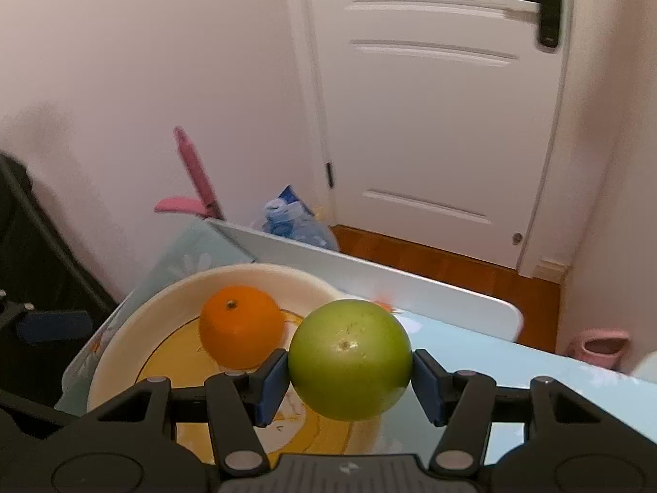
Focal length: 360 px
[request] Would a ruler show the green apple as wider than 8 centimeters?
A: No
B: Yes
[reply] A: No
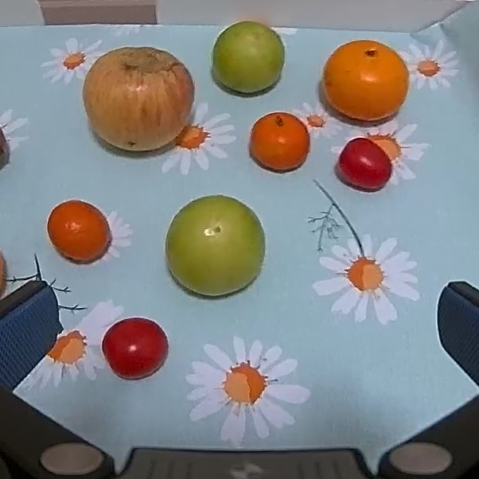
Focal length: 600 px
[request] Would a ruler show the large apple as wider than 10 centimeters?
A: Yes
B: No
[reply] B: No
